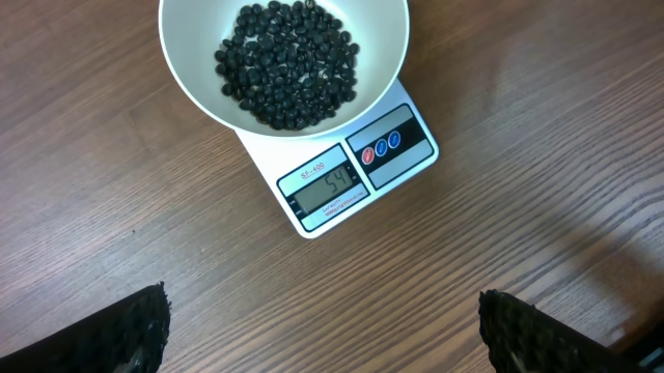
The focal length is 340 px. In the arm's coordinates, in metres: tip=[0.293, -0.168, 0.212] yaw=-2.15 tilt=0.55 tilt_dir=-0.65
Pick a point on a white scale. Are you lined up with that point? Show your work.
White scale: at (330, 172)
Spot straight below the gripper: (320, 244)
Gap right in the image ≈ 0.007 m
Gap up in the image ≈ 0.066 m
Image right, in the arm's axes = (cos(yaw), sin(yaw)) = (cos(-2.15), sin(-2.15)) = (-0.547, -0.837)
Image up, in the arm's axes = (-sin(yaw), cos(yaw)) = (0.837, -0.547)
Move = gap right * image right + gap up * image up = 0.007 * (-0.547, -0.837) + 0.066 * (0.837, -0.547) = (0.051, -0.042) m
Target = tip + move = (0.293, -0.168) + (0.051, -0.042) = (0.344, -0.210) m
Length of the move = sqrt(0.051^2 + (-0.042)^2) = 0.066 m
Lined up (within 0.02 m)? 0.066 >= 0.02, so no
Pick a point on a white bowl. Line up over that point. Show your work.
White bowl: at (197, 21)
Spot straight below the gripper: (320, 244)
Gap right in the image ≈ -0.097 m
Gap up in the image ≈ 0.173 m
Image right, in the arm's axes = (cos(yaw), sin(yaw)) = (cos(-2.15), sin(-2.15)) = (-0.547, -0.837)
Image up, in the arm's axes = (-sin(yaw), cos(yaw)) = (0.837, -0.547)
Move = gap right * image right + gap up * image up = -0.097 * (-0.547, -0.837) + 0.173 * (0.837, -0.547) = (0.198, -0.013) m
Target = tip + move = (0.293, -0.168) + (0.198, -0.013) = (0.491, -0.181) m
Length of the move = sqrt(0.198^2 + (-0.013)^2) = 0.198 m
Already lined up (within 0.02 m)? 0.198 >= 0.02, so no
